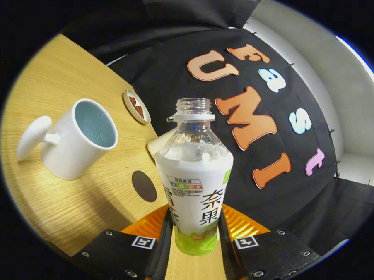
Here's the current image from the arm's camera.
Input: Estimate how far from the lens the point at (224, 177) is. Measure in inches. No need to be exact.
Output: About 3 inches from the camera.
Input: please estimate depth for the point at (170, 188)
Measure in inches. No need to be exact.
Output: Approximately 3 inches.
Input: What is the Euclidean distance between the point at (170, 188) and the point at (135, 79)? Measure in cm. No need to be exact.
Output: Best guess: 93 centimetres.
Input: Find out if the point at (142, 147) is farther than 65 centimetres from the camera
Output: Nope
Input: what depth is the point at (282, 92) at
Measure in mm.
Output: Roughly 725 millimetres from the viewpoint.
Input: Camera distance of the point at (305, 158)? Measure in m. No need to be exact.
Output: Roughly 0.67 metres from the viewpoint.
